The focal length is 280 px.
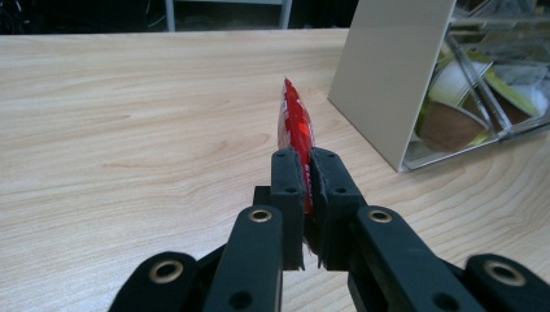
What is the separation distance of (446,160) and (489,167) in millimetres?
49

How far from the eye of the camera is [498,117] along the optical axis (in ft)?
0.681

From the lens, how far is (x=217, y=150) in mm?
246

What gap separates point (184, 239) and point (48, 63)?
10.04 inches

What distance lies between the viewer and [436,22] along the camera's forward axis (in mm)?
204

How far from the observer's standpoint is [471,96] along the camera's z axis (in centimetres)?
21.3

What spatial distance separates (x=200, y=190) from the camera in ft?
0.698

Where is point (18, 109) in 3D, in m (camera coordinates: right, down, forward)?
(-0.216, -0.039, 0.236)

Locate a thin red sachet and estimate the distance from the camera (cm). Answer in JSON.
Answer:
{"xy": [297, 124], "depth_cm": 12.1}

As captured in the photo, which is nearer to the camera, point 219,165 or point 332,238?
point 332,238

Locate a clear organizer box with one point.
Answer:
[388, 78]

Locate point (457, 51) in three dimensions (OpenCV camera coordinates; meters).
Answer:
(0.137, -0.078, 0.208)

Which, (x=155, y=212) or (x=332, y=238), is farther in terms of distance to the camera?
(x=155, y=212)

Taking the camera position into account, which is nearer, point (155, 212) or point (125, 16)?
point (155, 212)

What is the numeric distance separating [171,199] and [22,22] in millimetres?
1614

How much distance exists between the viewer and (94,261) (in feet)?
0.539

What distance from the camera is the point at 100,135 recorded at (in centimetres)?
23.3

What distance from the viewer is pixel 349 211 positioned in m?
0.075

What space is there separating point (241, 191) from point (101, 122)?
14.0cm
